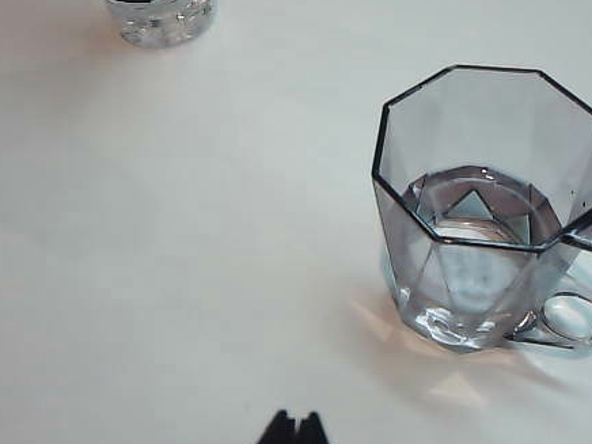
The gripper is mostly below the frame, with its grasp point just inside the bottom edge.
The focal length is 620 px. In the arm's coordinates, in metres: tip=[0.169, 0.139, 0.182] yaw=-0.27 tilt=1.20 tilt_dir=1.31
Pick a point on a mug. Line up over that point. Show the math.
Mug: pixel (493, 216)
Spot straight below the gripper: below the picture
Offset right in the picture ≈ 0.068 m
Offset up in the picture ≈ 0.142 m
Picture right, in the arm's axes = (cos(yaw), sin(yaw)) = (cos(-0.27), sin(-0.27)) = (0.964, -0.267)
Picture up, in the arm's axes = (-sin(yaw), cos(yaw)) = (0.267, 0.964)
Move = offset right × picture right + offset up × picture up = 0.068 × (0.964, -0.267) + 0.142 × (0.267, 0.964) = (0.103, 0.119) m
Target = tip + move = (0.169, 0.139) + (0.103, 0.119) = (0.272, 0.258) m
Length of the move = √(0.103² + 0.119²) = 0.157 m
Lined up before the move (within 0.02 m)? 0.157 ≥ 0.02, so no
